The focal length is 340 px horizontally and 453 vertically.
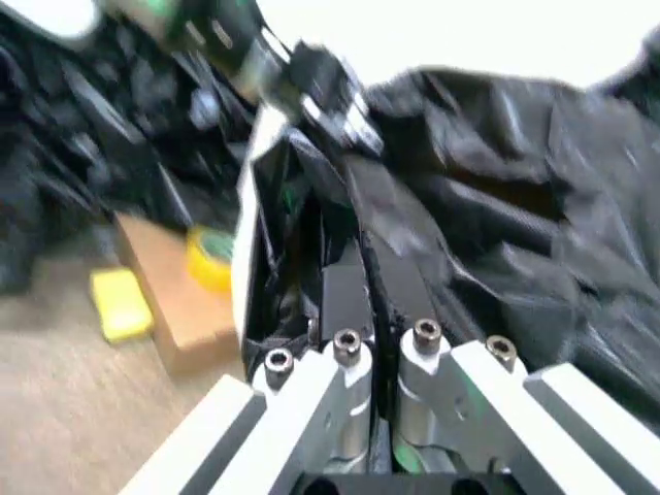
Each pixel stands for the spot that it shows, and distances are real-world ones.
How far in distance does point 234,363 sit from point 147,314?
0.163m

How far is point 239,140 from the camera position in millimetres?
845

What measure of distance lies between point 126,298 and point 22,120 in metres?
0.330

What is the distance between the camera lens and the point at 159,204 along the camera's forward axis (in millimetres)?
696

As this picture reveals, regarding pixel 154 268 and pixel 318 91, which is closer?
pixel 318 91

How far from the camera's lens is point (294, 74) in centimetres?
21.3

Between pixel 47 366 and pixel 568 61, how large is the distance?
757 mm

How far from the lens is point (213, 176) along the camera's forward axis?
0.814m

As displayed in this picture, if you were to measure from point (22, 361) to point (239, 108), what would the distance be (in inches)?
22.06

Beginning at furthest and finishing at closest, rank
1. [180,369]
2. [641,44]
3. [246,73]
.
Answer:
[180,369] > [641,44] > [246,73]

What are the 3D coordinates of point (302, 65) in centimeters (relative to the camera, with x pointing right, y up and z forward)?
(-1.4, 8.7, 21.3)

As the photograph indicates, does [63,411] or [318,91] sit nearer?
[318,91]

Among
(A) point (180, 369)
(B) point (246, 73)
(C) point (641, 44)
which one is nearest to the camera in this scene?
(B) point (246, 73)

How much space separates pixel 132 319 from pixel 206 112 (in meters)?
0.398

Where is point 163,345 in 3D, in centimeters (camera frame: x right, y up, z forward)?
(-26.6, -12.1, 55.4)

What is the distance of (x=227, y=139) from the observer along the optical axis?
2.717 feet

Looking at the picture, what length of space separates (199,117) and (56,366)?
0.476 metres

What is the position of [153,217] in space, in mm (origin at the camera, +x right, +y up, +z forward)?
(-355, 49, 696)

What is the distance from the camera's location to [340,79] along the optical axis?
0.225 metres

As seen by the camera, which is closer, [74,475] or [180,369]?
[74,475]

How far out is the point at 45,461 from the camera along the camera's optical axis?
1.313 ft

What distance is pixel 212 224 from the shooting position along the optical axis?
729 millimetres

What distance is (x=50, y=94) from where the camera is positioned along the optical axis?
0.654 m
